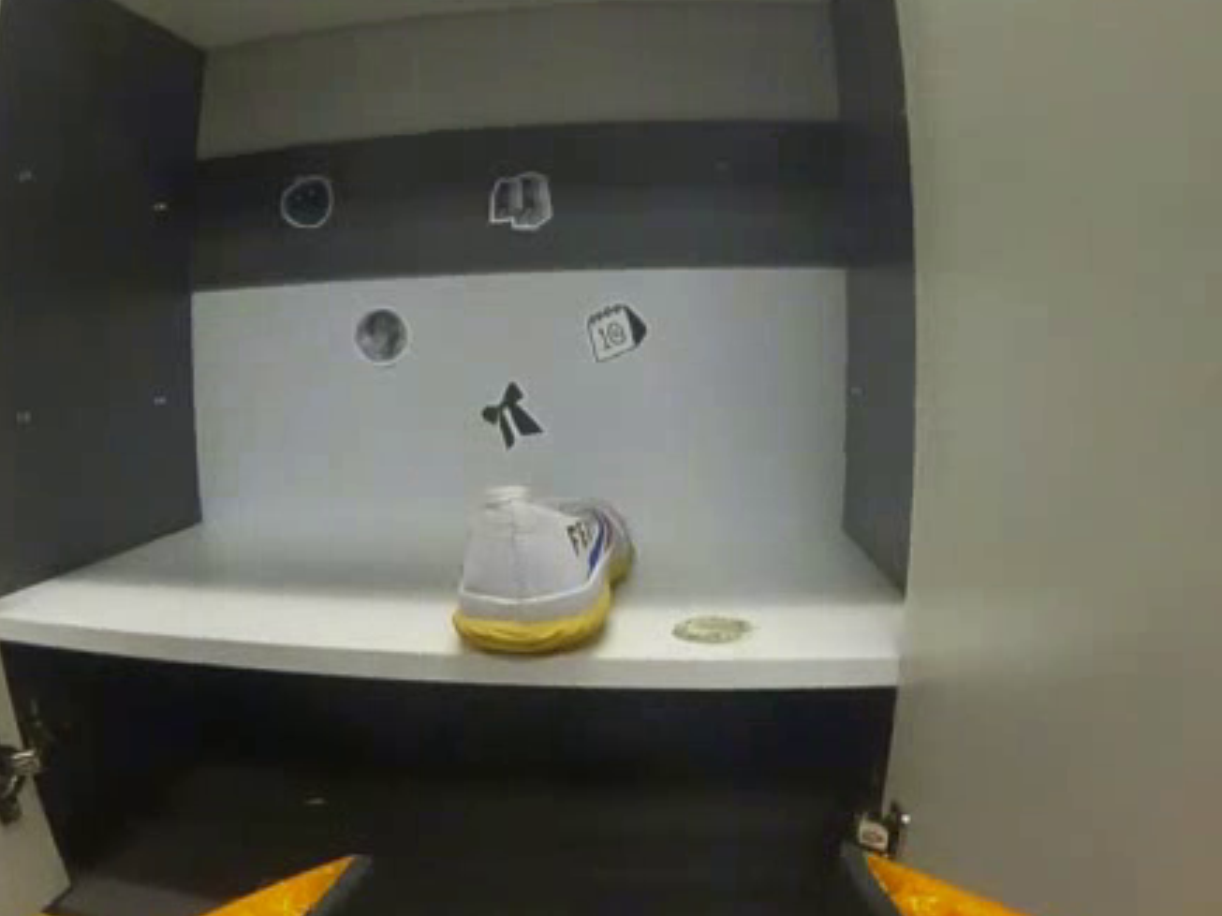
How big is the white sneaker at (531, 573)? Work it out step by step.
Real size ≈ 6.3 cm
Edge pixels: (463, 560), (609, 588)
Size in the image = √((609 - 463)² + (588 - 560)²) = 149 px
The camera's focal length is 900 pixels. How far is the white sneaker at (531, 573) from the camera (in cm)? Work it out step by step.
Distance = focal length · real size / size in the image = 900 · 6.3 / 149 = 38.1 cm
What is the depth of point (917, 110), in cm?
30.8
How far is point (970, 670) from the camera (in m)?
0.284
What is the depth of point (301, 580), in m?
0.501
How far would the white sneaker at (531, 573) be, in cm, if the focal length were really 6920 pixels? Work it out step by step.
Distance = focal length · real size / size in the image = 6920 · 6.3 / 149 = 292.6 cm
